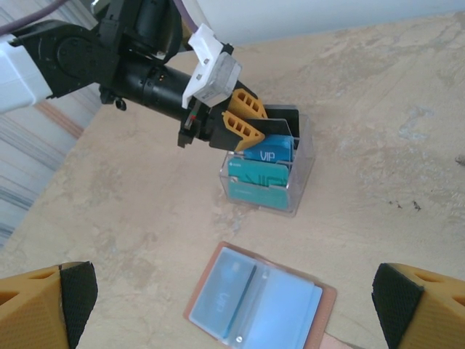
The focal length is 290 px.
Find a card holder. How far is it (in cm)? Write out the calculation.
Location: (258, 302)
Opposite edges: (200, 285), (311, 327)
Size in the image = √((311 - 200)² + (327 - 285)²) = 119 px
Physical size ≈ 14.0 cm
Depth = focal length × physical size / size in the image = 290 × 14.0 / 119 = 34.1 cm
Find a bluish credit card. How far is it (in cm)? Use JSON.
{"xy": [231, 289], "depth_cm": 34.1}
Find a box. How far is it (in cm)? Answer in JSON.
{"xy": [269, 174], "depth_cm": 35.7}
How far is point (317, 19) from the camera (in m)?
0.576
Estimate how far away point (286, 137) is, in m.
0.353
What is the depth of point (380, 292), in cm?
9.0
